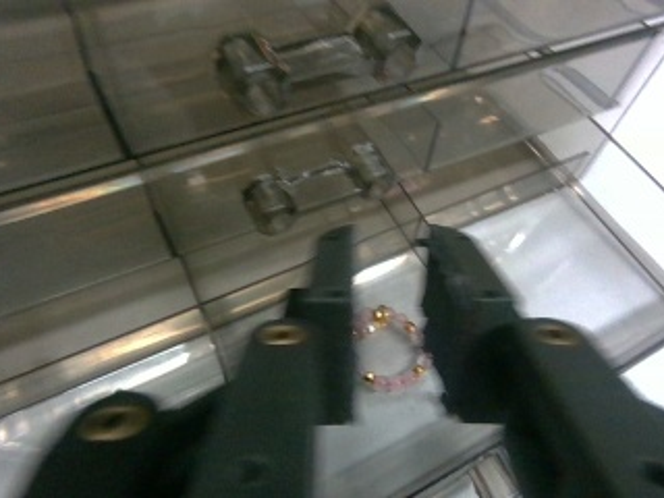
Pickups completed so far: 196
**Question:** how far away is the pulled-out bottom drawer at column 573, row 270 from the camera in this shot
(Unit: cm) Digits only.
**Answer:** 15.7

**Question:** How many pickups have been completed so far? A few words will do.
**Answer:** 196 pickups completed

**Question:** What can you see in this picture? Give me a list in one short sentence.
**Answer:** I can see a black gripper, clear drawers with see-through handles, and a ring of pink and gold beads.

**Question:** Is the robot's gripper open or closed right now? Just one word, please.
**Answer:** Open

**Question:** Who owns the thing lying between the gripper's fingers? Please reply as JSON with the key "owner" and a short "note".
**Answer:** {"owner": null, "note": "The photo can't show who owns it."}

